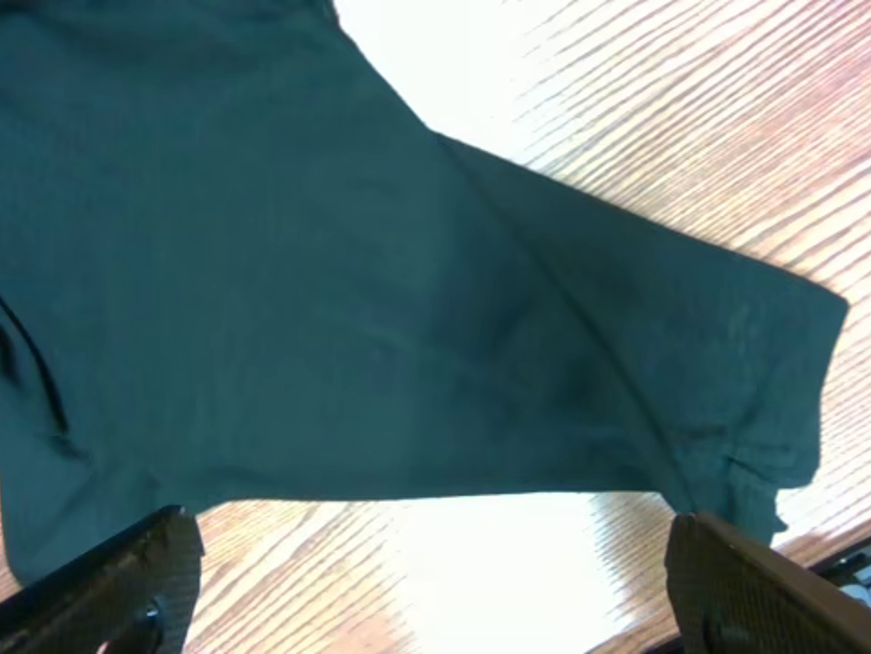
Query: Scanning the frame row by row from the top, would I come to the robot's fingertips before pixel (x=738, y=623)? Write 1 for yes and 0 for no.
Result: 1
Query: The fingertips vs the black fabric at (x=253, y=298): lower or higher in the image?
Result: lower
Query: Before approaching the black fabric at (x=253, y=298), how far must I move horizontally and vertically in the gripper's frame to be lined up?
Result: left: 4.3 inches, then down: 2.4 inches
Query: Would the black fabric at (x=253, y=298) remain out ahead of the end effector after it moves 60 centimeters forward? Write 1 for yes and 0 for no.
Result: 0
